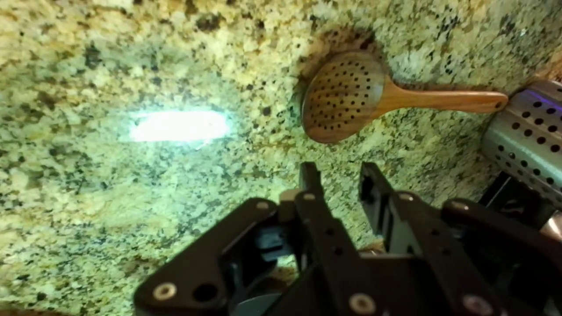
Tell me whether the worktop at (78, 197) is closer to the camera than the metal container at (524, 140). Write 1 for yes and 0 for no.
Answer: 1
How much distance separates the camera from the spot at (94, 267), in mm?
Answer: 283 mm
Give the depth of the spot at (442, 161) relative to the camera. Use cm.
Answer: 40.7 cm
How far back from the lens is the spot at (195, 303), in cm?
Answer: 7.6 cm
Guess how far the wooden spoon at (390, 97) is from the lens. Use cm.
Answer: 28.3 cm
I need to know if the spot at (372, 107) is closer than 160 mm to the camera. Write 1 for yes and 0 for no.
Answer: 0
